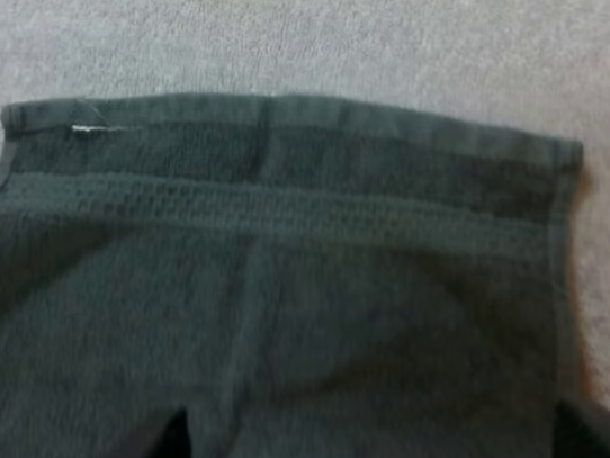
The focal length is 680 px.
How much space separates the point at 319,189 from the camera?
33.4cm

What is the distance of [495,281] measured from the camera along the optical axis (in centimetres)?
31.0

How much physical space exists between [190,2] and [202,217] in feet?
0.378

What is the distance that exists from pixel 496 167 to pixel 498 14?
0.076 metres

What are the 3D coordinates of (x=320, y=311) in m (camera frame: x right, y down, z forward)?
(0.007, 0.038, 0.320)

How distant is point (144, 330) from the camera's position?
1.102 ft

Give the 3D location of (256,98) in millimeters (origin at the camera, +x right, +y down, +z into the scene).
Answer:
(-25, -66, 348)

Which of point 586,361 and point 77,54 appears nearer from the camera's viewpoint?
point 586,361

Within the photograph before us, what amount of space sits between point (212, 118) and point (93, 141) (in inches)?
2.50

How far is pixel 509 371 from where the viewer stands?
0.305 meters

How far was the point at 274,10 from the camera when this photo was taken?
0.354 m

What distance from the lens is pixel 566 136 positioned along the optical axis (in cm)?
31.7

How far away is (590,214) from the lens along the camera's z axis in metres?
0.310

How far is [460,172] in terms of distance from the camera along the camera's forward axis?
323mm

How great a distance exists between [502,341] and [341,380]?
75 millimetres

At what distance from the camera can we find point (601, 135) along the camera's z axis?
0.314m

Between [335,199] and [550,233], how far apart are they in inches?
3.98

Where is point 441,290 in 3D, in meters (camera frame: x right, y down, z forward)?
(0.063, 0.029, 0.313)

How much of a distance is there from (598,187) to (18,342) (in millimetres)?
287
